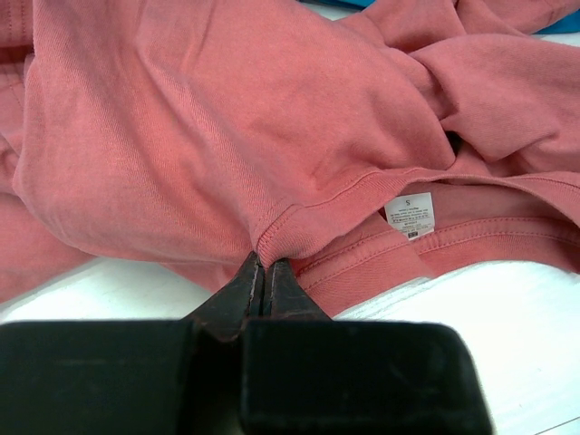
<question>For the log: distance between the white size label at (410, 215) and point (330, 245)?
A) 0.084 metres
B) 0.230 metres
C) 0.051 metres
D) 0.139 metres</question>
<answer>C) 0.051 metres</answer>
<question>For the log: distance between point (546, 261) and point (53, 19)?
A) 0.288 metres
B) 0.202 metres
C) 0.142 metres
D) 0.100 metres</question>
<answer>A) 0.288 metres</answer>
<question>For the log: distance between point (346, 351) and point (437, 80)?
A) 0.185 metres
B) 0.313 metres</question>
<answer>A) 0.185 metres</answer>
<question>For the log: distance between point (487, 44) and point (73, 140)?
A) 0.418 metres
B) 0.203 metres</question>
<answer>B) 0.203 metres</answer>
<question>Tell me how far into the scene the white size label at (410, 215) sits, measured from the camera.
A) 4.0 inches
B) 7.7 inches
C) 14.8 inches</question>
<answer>B) 7.7 inches</answer>
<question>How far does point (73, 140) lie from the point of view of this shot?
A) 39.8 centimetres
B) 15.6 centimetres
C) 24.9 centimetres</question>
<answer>B) 15.6 centimetres</answer>
